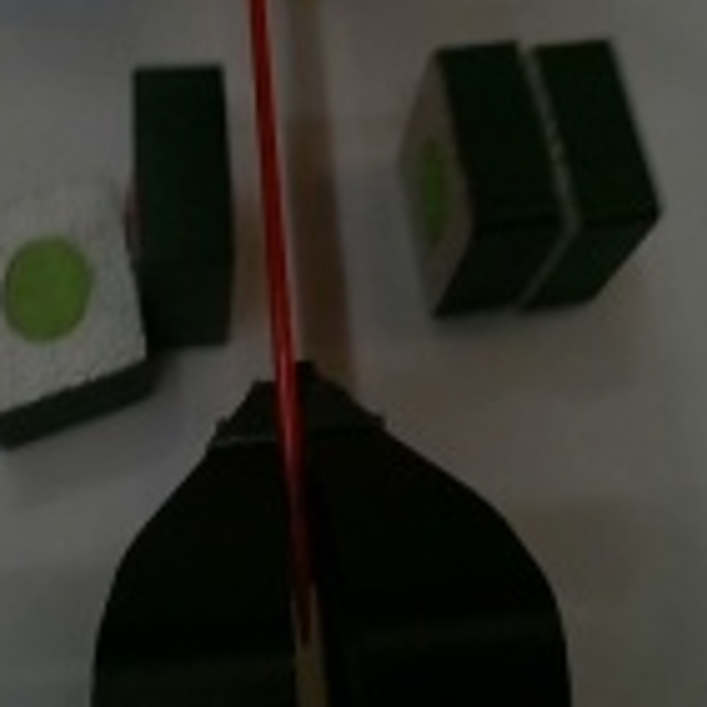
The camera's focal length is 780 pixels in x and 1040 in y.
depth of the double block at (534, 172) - 16.4 cm
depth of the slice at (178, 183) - 15.0 cm
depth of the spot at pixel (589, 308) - 19.8 cm
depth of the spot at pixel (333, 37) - 20.8 cm
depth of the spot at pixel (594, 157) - 16.7 cm
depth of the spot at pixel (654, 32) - 22.5 cm
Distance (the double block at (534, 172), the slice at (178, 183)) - 7.4 cm
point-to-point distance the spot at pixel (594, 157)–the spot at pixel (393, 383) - 5.8 cm
